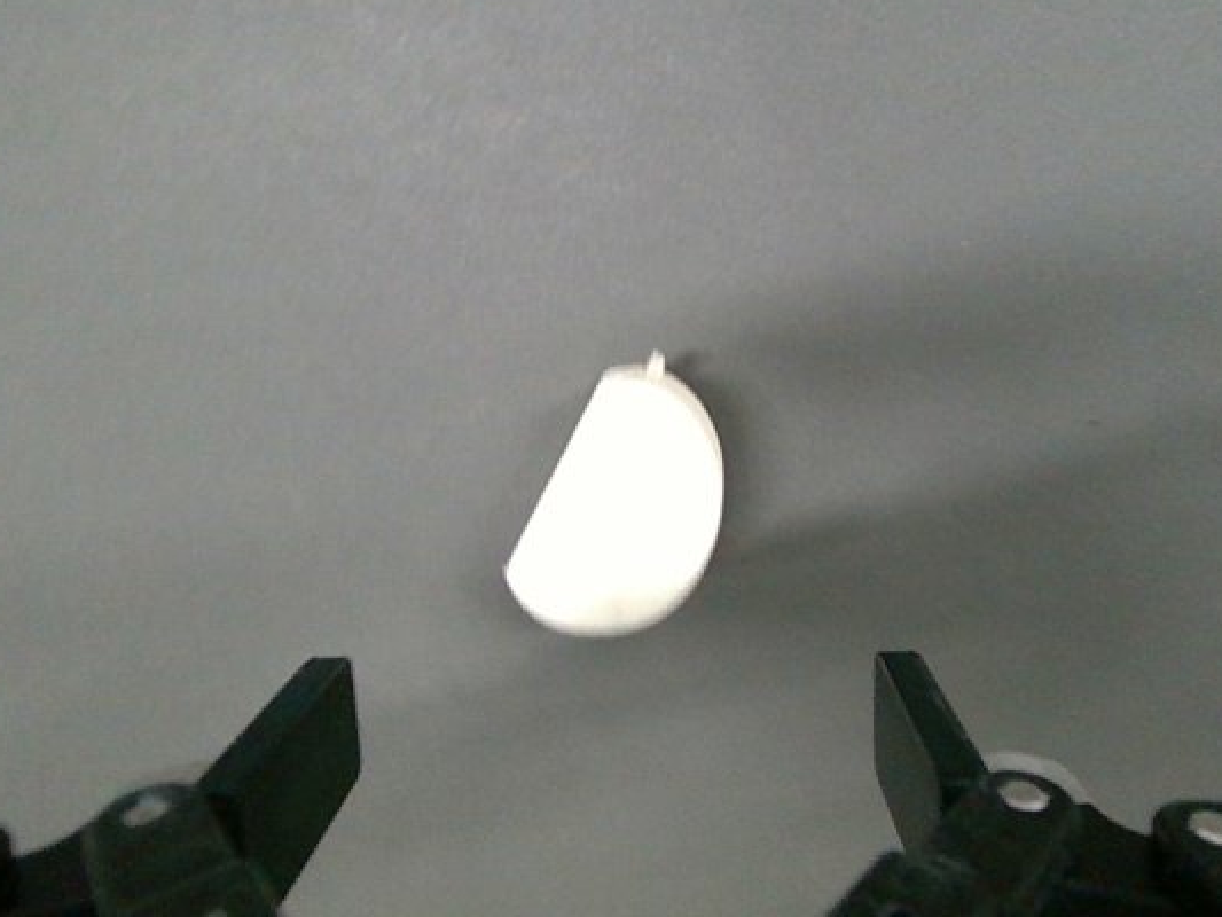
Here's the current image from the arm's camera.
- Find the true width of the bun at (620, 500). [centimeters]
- 4.5 cm.
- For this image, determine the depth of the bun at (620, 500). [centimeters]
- 22.2 cm.
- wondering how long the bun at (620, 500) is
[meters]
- 0.069 m.
